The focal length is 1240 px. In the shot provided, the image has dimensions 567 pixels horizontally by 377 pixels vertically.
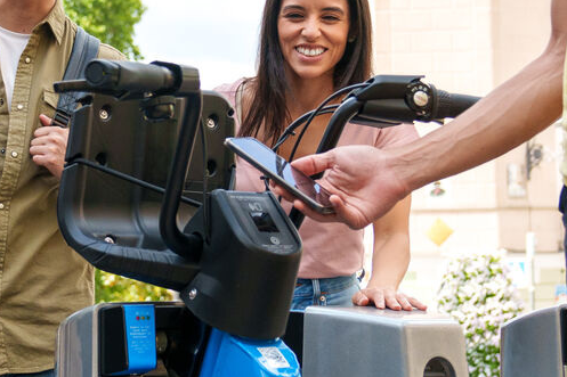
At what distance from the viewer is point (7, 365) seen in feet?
8.85

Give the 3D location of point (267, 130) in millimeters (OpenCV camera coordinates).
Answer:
(-39, -142, 3043)

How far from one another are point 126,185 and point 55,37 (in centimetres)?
100

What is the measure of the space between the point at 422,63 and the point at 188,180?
67.3 feet

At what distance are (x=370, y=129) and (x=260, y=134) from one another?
27 centimetres

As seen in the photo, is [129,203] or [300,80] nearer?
[129,203]

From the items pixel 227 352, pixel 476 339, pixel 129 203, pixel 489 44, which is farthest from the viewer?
pixel 489 44

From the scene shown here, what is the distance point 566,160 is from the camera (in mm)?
1702

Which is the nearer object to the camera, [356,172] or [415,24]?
[356,172]

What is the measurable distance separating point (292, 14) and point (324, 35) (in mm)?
103

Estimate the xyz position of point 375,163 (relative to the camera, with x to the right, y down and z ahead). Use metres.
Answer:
(0.15, -0.04, 1.99)

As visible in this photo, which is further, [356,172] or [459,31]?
[459,31]

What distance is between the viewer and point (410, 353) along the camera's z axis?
6.92ft

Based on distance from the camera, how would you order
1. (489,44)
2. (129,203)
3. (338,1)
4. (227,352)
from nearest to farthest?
(227,352) → (129,203) → (338,1) → (489,44)

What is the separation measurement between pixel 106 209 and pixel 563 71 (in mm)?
762

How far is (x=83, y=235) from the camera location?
1.95 m

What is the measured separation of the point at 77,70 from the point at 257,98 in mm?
475

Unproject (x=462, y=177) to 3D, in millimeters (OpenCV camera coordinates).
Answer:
(3081, -198, 21612)

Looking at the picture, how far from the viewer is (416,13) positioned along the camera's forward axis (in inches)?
882

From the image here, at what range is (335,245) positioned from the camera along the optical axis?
9.36ft

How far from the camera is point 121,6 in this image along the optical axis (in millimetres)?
26190

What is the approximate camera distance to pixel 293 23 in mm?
3074

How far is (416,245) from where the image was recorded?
2168 centimetres
